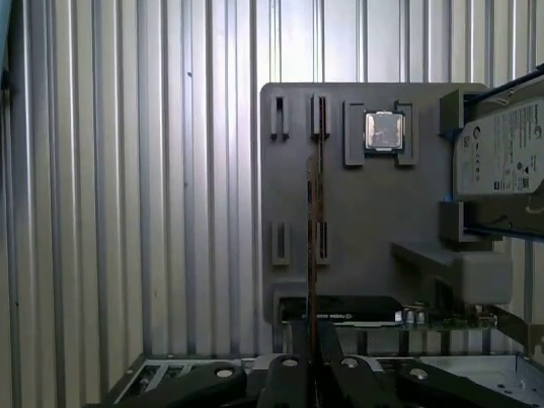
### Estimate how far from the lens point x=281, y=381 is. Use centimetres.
It's 10.2 cm away.

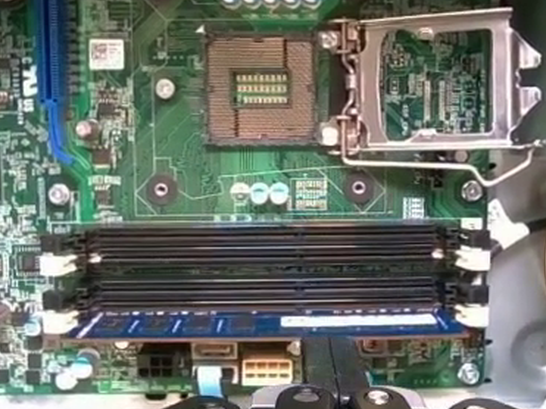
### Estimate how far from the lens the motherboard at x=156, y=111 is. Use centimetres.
It's 22.0 cm away.

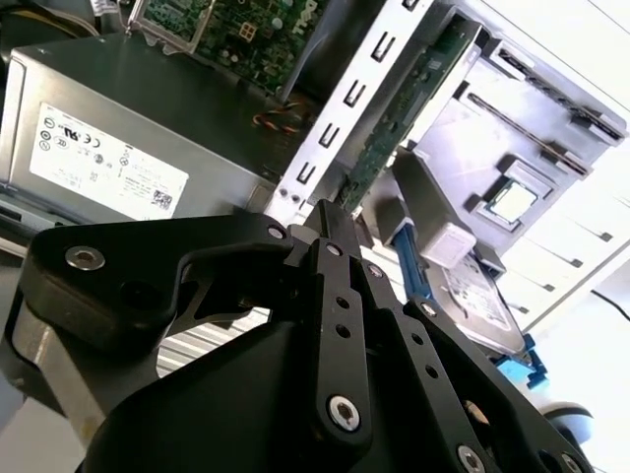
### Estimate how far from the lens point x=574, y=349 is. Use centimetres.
It's 173.0 cm away.

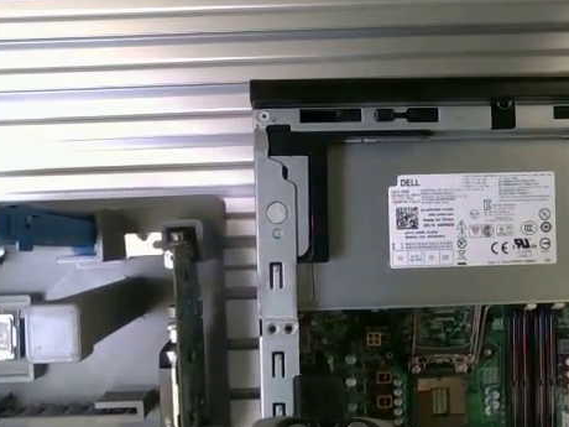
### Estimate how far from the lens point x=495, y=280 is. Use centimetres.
It's 22.3 cm away.

